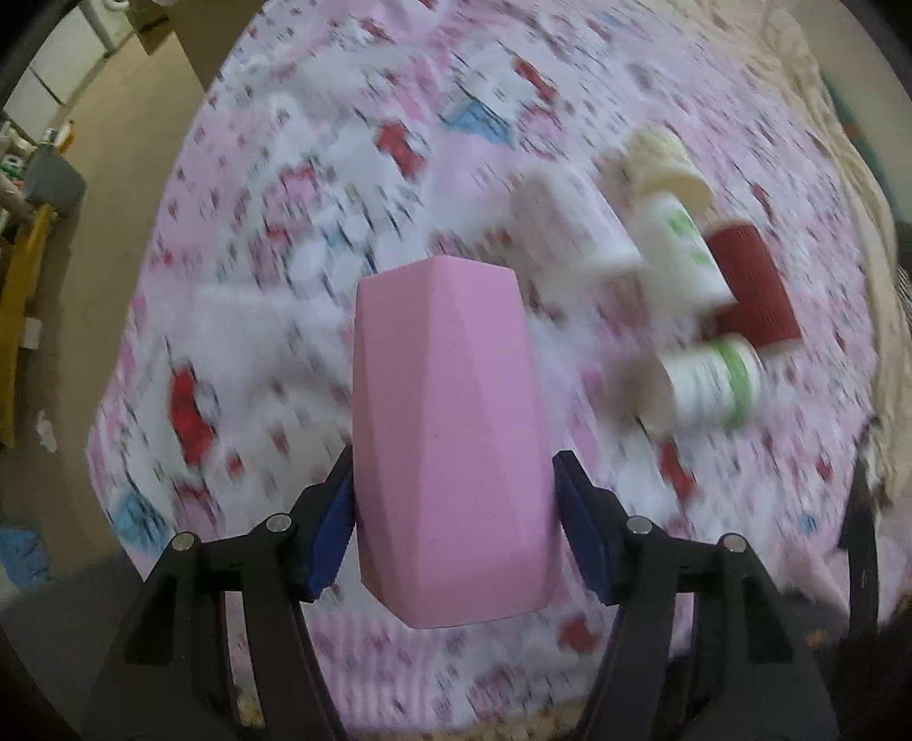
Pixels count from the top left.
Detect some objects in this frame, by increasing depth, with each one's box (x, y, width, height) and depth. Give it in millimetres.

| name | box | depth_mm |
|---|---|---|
| white paper cup | [512, 164, 133, 136] | 162 |
| white paper cup | [636, 335, 127, 101] | 179 |
| white paper cup | [627, 192, 108, 124] | 182 |
| white paper cup | [626, 124, 88, 93] | 195 |

